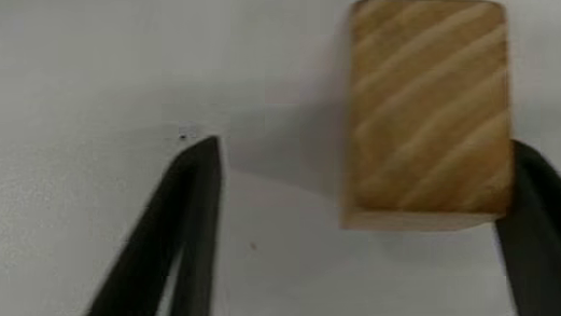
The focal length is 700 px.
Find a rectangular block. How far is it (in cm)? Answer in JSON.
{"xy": [431, 158], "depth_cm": 11.3}
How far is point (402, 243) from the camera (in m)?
0.147
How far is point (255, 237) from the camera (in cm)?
14.6
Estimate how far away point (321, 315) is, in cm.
16.0
